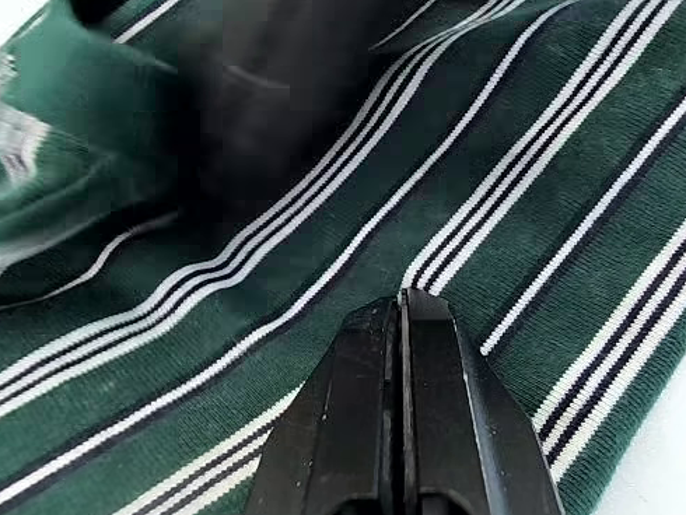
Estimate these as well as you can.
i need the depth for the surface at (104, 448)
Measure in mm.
~89 millimeters
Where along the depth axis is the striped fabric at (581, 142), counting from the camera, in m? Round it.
~0.10 meters
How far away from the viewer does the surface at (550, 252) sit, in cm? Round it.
~9 centimeters
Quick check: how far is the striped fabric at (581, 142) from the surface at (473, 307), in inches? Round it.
~2 inches
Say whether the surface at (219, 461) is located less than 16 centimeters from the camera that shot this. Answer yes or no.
Yes
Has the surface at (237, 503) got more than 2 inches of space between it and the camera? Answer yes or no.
Yes
